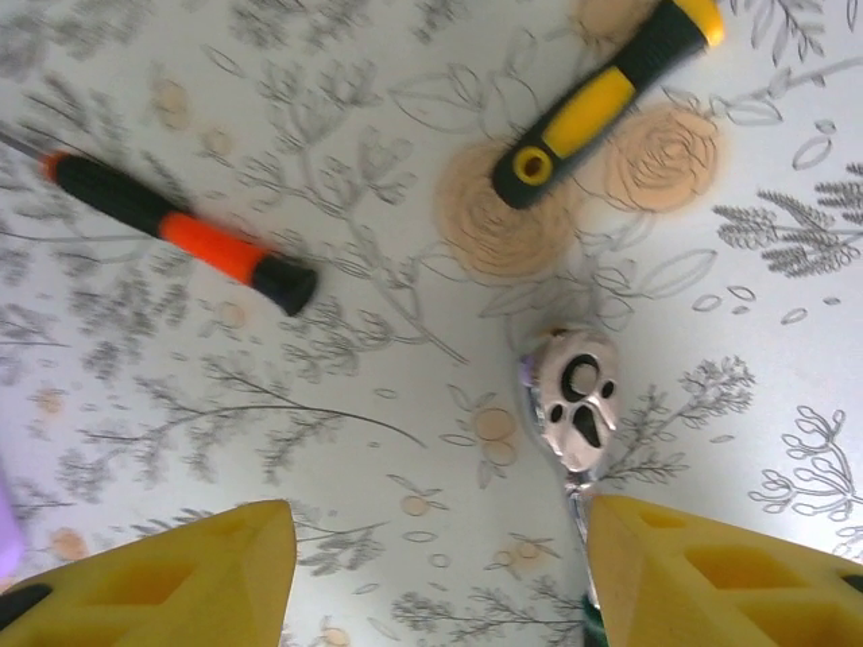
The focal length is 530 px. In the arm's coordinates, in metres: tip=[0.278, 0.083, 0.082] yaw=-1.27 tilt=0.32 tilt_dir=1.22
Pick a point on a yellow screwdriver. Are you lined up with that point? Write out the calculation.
Yellow screwdriver: pixel (607, 95)
Where the gripper would land: (497, 385)
Gap right in the image ≈ 0.027 m
Gap up in the image ≈ 0.079 m
Image right, in the arm's axes = (cos(yaw), sin(yaw)) = (cos(-1.27), sin(-1.27)) = (0.296, -0.955)
Image up, in the arm's axes = (-sin(yaw), cos(yaw)) = (0.955, 0.296)
Move = gap right × image right + gap up × image up = 0.027 × (0.296, -0.955) + 0.079 × (0.955, 0.296) = (0.083, -0.002) m
Goal = tip + move = (0.278, 0.083) + (0.083, -0.002) = (0.361, 0.081) m
Distance to move = √(0.083² + (-0.002)²) = 0.083 m
Lined up (within 0.02 m)? 0.083 ≥ 0.02, so no
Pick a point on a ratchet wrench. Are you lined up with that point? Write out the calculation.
Ratchet wrench: pixel (583, 398)
Where the gripper would land: (497, 385)
Gap right in the image ≈ 0.025 m
Gap up in the image ≈ 0.005 m (measured parallel to the ground, though from here the point appears below the landing spot)
Image right, in the arm's axes = (cos(yaw), sin(yaw)) = (cos(-1.27), sin(-1.27)) = (0.296, -0.955)
Image up, in the arm's axes = (-sin(yaw), cos(yaw)) = (0.955, 0.296)
Move = gap right × image right + gap up × image up = 0.025 × (0.296, -0.955) + 0.005 × (0.955, 0.296) = (0.012, -0.022) m
Goal = tip + move = (0.278, 0.083) + (0.012, -0.022) = (0.290, 0.061) m
Distance to move = √(0.012² + (-0.022)²) = 0.025 m
Lined up (within 0.02 m)? 0.025 ≥ 0.02, so no
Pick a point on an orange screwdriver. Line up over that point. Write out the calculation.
Orange screwdriver: pixel (175, 232)
Where the gripper would land: (497, 385)
Gap right in the image ≈ -0.097 m
Gap up in the image ≈ 0.047 m
Image right, in the arm's axes = (cos(yaw), sin(yaw)) = (cos(-1.27), sin(-1.27)) = (0.296, -0.955)
Image up, in the arm's axes = (-sin(yaw), cos(yaw)) = (0.955, 0.296)
Move = gap right × image right + gap up × image up = -0.097 × (0.296, -0.955) + 0.047 × (0.955, 0.296) = (0.016, 0.107) m
Goal = tip + move = (0.278, 0.083) + (0.016, 0.107) = (0.294, 0.190) m
Distance to move = √(0.016² + 0.107²) = 0.108 m
Lined up to begin with (within 0.02 m)? 0.108 ≥ 0.02, so no
